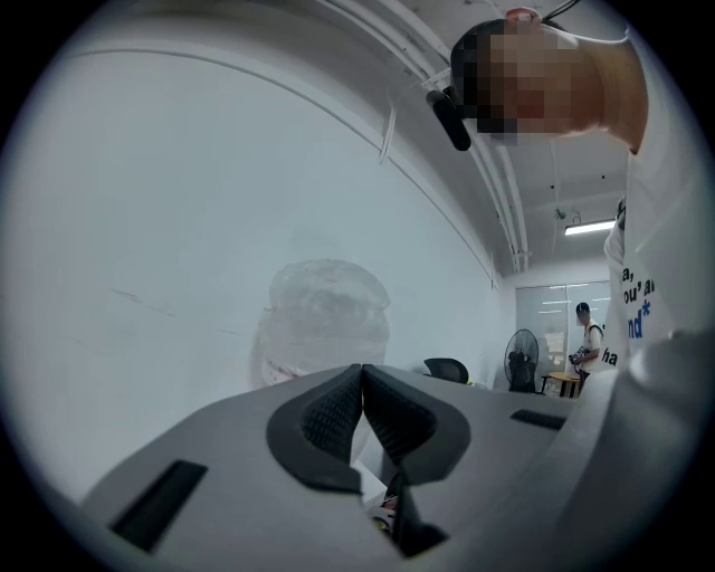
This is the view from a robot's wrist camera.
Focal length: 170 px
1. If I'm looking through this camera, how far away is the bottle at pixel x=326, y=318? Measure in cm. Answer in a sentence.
In camera coordinates, the bottle at pixel x=326, y=318 has a depth of 25.4 centimetres.
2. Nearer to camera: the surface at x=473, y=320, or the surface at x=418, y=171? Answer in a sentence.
Comparing the surface at x=473, y=320 with the surface at x=418, y=171, the nearer to the camera is the surface at x=418, y=171.
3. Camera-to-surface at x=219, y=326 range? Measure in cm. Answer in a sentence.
In this image, the depth of the surface at x=219, y=326 is roughly 32.9 centimetres.
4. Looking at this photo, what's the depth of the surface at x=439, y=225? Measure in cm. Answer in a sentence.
Relative to the camera, the surface at x=439, y=225 sits at a depth of 107.2 centimetres.
